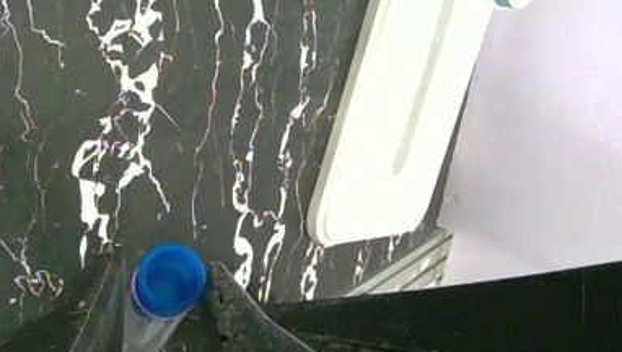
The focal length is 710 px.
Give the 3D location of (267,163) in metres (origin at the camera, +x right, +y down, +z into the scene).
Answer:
(-0.032, -0.009, 0.505)

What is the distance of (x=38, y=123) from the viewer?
317 millimetres

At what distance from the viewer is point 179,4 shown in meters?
0.376

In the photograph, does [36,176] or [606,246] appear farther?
[606,246]

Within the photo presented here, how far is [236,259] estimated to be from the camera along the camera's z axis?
0.510m

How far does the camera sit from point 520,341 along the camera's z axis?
0.533 ft

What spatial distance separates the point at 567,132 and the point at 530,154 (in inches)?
1.71

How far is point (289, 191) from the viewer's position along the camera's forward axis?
0.543 m

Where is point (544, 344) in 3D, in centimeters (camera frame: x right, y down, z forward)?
(4.8, 3.5, 16.0)

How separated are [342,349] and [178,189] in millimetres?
268

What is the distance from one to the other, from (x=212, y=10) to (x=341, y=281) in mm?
348

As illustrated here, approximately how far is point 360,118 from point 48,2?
1.054ft

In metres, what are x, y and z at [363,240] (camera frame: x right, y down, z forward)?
(0.047, 0.061, 0.691)

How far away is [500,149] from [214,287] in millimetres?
747

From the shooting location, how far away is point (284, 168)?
0.526 metres

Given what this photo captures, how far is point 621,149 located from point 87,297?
0.744 meters

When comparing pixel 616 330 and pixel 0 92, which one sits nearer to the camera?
pixel 616 330

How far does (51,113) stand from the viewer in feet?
1.060

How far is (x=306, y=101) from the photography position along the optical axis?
523 millimetres

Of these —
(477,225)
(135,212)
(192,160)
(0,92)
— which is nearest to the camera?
(0,92)

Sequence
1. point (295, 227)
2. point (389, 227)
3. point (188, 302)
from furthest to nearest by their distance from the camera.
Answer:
1. point (389, 227)
2. point (295, 227)
3. point (188, 302)

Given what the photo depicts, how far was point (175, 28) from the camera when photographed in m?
0.379

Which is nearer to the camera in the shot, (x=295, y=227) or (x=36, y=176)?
(x=36, y=176)
